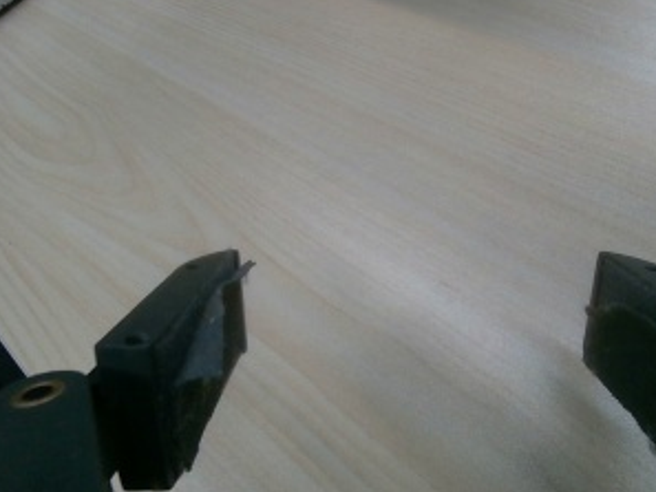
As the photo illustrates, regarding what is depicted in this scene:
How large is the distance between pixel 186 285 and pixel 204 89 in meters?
0.143

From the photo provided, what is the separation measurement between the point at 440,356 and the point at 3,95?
241mm

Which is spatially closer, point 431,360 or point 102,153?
point 431,360

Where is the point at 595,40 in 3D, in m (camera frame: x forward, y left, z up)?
(0.160, -0.094, 0.072)

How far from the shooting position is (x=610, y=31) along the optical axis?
16.0 centimetres

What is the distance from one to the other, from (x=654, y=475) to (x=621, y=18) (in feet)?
0.491

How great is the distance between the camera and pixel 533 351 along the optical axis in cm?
11.7

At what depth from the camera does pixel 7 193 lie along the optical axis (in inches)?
8.09

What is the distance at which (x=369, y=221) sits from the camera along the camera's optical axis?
0.493ft

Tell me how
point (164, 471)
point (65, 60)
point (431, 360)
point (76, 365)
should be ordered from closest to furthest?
point (164, 471), point (431, 360), point (76, 365), point (65, 60)

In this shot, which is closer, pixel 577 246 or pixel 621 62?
pixel 577 246

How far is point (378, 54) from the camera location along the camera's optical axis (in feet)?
0.610

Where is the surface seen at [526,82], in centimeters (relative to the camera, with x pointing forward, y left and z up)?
(15.9, -6.8, 5.6)

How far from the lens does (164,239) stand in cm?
17.1

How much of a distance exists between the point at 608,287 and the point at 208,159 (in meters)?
0.144

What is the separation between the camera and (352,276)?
0.468 ft

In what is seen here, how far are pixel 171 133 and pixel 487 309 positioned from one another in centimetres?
14.0

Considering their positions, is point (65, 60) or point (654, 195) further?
point (65, 60)

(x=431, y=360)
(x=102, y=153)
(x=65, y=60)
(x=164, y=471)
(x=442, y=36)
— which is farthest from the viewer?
(x=65, y=60)

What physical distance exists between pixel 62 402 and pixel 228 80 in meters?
0.165

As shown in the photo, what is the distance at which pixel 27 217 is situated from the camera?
195 millimetres

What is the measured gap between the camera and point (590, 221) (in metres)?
0.129

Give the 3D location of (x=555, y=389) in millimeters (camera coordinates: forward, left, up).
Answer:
(112, -55, -35)
